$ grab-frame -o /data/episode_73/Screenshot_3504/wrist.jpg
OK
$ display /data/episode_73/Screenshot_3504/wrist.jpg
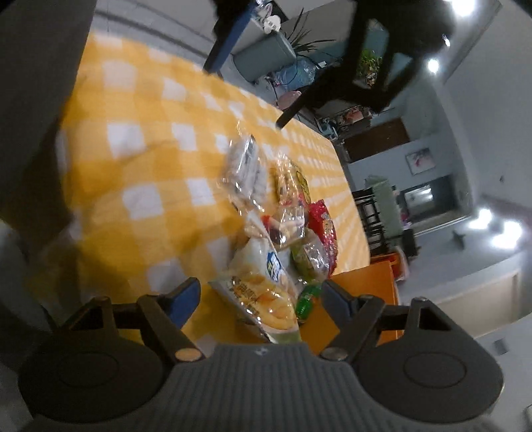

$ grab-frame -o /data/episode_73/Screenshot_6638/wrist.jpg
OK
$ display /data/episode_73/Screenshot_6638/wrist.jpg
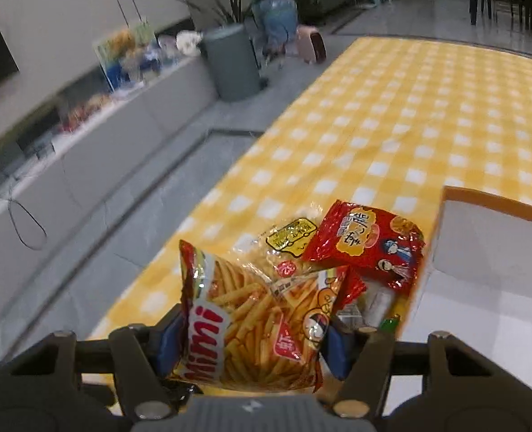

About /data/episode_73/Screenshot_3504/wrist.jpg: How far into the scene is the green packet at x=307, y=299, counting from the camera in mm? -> 271 millimeters or so.
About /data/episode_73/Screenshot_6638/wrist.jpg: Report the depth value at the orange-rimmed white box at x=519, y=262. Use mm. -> Around 239 millimeters.
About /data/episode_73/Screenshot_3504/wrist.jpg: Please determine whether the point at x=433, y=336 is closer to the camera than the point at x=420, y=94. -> Yes
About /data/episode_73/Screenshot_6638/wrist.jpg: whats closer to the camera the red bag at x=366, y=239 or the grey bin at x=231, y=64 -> The red bag sits closer.
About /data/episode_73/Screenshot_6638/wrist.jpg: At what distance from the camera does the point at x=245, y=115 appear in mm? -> About 1621 millimeters from the camera.
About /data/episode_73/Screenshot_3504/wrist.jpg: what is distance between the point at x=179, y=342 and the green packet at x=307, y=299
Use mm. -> I get 228 millimeters.
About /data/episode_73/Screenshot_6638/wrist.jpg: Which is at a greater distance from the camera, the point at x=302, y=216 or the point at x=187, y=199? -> Farther: the point at x=187, y=199
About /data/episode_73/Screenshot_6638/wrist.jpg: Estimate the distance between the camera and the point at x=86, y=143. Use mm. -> It's about 1253 millimeters away.
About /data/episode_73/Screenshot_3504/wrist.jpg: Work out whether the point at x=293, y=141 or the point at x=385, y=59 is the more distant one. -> the point at x=293, y=141
